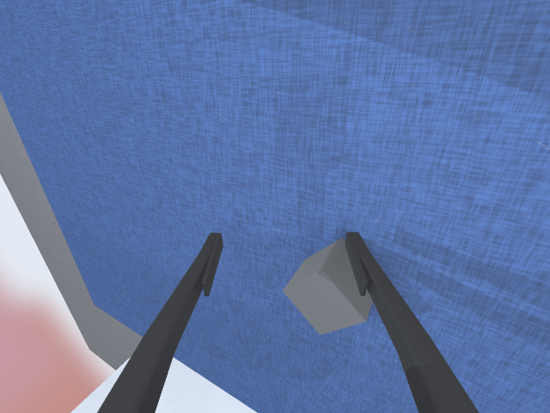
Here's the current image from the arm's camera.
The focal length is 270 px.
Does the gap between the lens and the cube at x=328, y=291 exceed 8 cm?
yep

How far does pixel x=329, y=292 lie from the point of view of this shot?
16.5 cm

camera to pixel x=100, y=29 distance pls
22.5 cm

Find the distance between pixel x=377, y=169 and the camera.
16.0 cm

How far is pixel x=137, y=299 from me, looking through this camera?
42.6 cm

